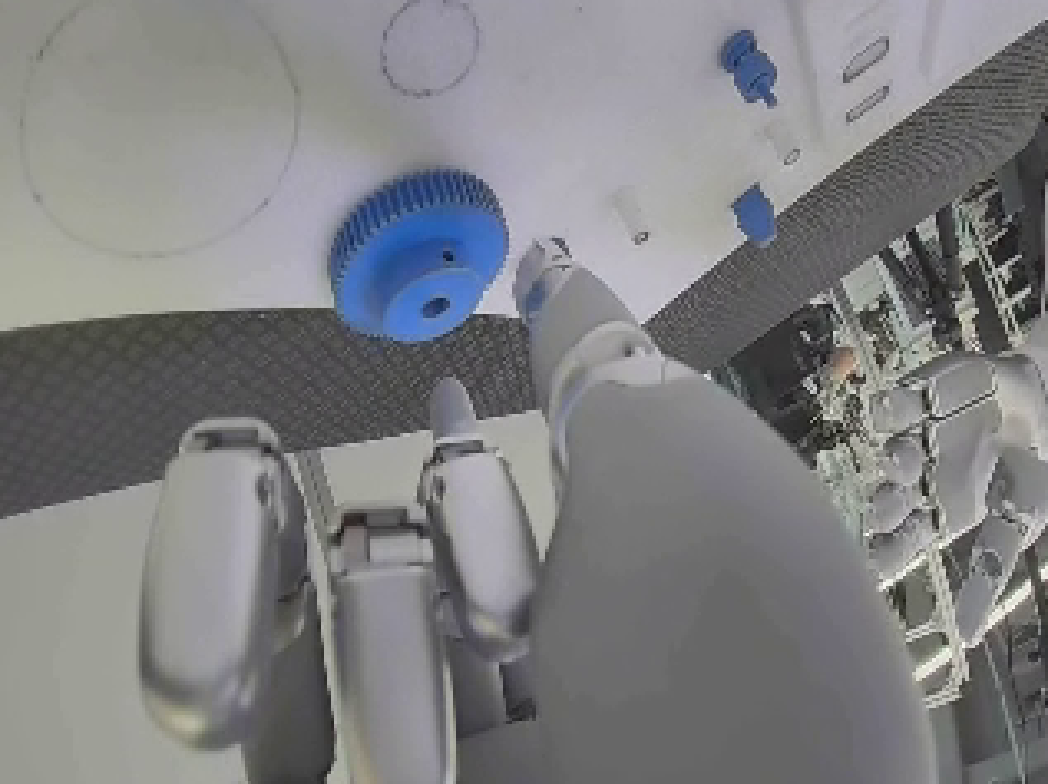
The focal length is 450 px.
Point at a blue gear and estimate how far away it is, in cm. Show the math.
Pixel: (421, 253)
Endpoints: (350, 324), (488, 186)
Size in the image = √((488 − 350)² + (324 − 186)²) = 195 px
Real size ≈ 5.8 cm
Distance = focal length × real size / size in the image = 450 × 5.8 / 195 = 13.4 cm
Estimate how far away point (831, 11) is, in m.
0.112
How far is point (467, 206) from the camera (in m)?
0.125
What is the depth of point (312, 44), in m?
0.069
